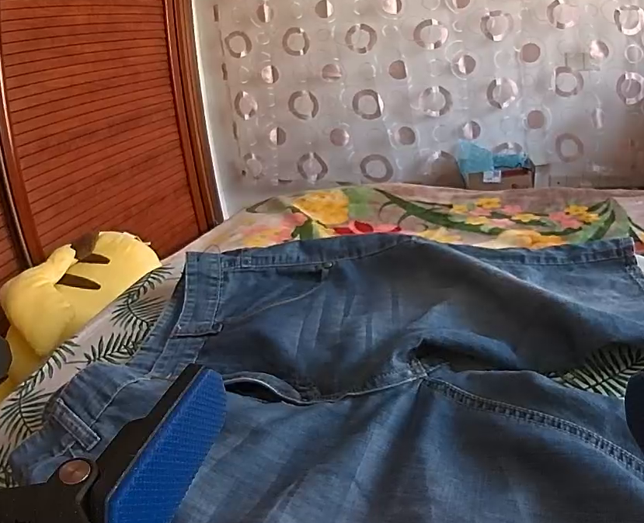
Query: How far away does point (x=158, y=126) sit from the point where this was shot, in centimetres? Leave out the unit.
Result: 140.8
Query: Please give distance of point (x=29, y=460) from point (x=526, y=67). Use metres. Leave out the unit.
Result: 2.063
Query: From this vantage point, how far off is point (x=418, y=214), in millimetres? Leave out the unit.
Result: 1336
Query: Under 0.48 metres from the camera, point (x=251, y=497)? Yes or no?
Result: Yes.
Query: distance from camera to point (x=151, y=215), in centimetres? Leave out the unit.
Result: 140.1
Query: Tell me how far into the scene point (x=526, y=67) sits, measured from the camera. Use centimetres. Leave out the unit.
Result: 178.9
